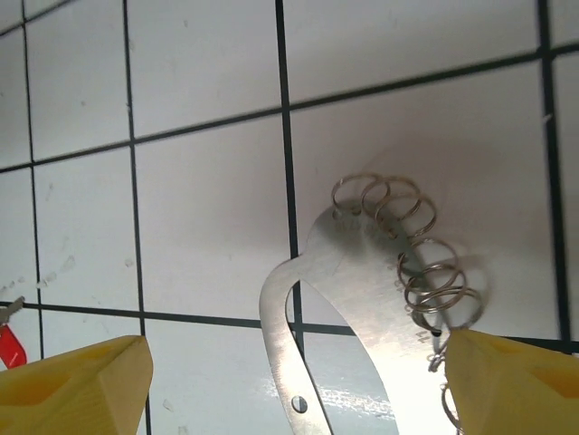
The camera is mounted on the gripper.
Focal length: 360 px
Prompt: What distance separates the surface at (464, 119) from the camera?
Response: 0.13 meters

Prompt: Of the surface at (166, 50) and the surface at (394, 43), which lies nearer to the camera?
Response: the surface at (394, 43)

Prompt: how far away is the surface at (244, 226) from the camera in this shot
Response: 0.18 meters

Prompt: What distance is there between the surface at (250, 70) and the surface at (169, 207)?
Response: 0.08 meters

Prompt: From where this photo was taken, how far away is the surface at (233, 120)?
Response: 0.18 meters

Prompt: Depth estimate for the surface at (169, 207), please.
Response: 0.20 meters

